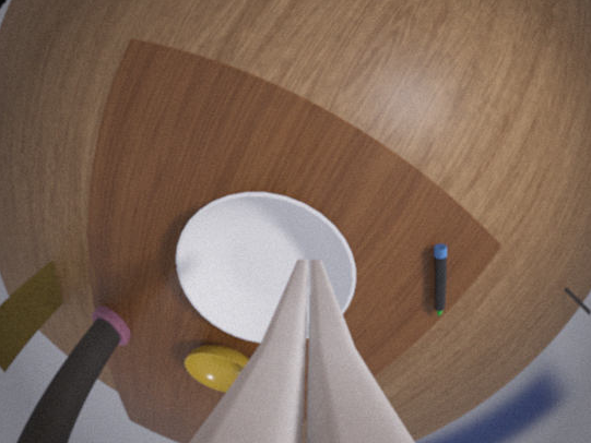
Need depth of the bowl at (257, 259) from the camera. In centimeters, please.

The depth is 25.5cm.

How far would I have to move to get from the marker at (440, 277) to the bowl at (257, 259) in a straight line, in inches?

Around 8.7in, point to point.

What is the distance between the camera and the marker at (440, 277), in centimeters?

24.2cm.

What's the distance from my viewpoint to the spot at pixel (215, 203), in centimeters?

It's roughly 19.5cm from the lens.

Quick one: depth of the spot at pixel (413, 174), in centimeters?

21.5cm from the camera.

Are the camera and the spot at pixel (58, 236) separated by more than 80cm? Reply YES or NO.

YES.

